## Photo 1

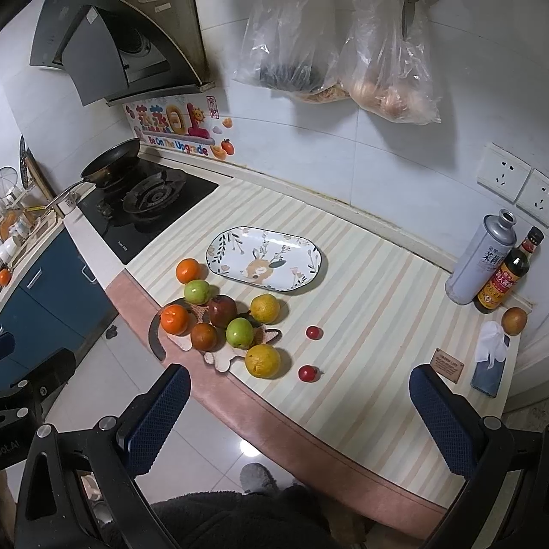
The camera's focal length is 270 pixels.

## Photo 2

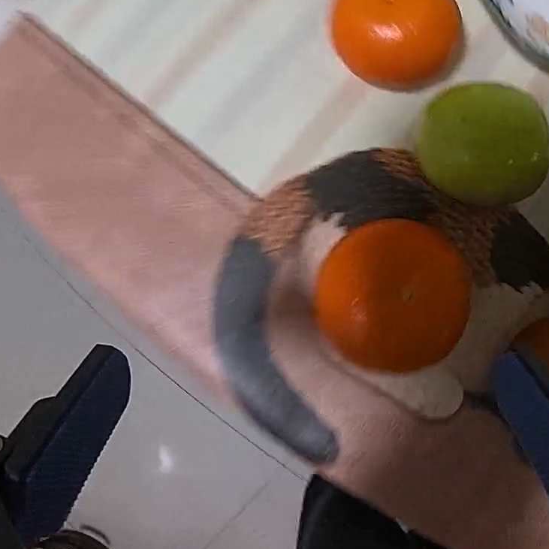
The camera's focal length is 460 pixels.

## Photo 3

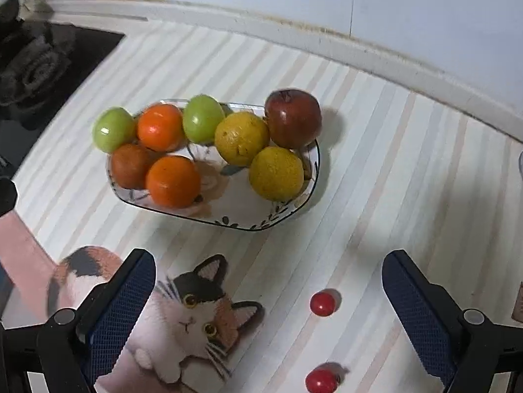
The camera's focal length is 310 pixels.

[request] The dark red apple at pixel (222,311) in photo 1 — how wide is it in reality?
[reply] 6.6 centimeters
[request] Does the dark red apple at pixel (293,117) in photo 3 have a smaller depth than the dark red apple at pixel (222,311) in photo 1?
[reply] Yes
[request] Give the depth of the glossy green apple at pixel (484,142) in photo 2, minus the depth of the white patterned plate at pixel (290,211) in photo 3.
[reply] -14.6 centimeters
